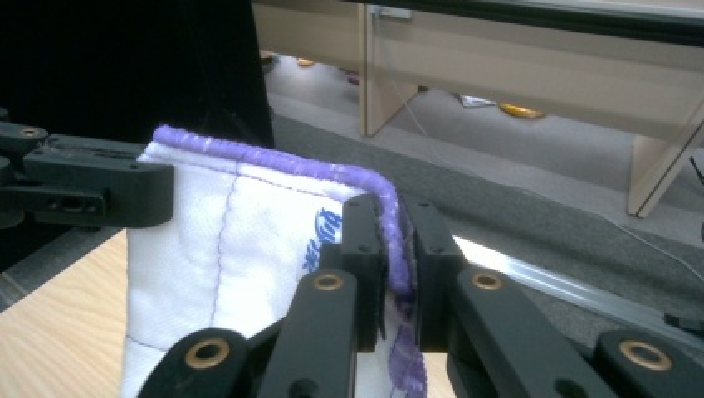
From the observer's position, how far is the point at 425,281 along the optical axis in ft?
0.25

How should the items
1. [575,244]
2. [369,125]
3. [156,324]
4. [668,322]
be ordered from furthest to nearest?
[369,125], [575,244], [668,322], [156,324]

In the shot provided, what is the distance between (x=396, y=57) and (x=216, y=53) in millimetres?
708

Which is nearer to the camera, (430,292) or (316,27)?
(430,292)

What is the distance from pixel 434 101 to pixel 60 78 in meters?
1.66

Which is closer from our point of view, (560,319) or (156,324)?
(156,324)

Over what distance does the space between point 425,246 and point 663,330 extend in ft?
4.34

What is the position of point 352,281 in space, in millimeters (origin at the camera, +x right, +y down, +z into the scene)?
(0, 16, 70)

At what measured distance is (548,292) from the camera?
112.1 centimetres

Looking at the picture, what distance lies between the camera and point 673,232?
1276mm

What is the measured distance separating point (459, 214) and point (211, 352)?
4.601 ft

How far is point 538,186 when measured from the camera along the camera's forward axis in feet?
4.89

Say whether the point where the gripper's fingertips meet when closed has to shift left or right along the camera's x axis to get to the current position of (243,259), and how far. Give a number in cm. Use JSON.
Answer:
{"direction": "left", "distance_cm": 4.7}

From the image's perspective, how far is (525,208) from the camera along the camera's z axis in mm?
1398

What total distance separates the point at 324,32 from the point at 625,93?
3.832ft

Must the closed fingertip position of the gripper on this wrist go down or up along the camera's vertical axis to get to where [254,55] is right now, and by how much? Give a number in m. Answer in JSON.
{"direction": "up", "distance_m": 0.489}

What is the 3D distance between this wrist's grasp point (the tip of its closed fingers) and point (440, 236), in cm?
3.2

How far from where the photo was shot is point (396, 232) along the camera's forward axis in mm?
93

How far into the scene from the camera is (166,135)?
131mm

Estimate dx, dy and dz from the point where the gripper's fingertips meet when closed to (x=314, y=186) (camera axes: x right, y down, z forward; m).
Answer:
(-0.020, -0.013, 0.004)

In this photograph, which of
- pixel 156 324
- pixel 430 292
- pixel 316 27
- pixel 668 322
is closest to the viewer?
pixel 430 292

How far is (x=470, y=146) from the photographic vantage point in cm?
171.2

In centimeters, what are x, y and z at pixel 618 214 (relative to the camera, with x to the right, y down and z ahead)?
(101.6, 5.4, 135.3)

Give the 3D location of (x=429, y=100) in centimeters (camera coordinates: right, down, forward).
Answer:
(45.1, -57.3, 205.7)

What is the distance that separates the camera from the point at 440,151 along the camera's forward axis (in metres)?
1.69

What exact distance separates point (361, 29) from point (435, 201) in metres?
0.77

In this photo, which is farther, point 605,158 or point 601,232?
point 605,158
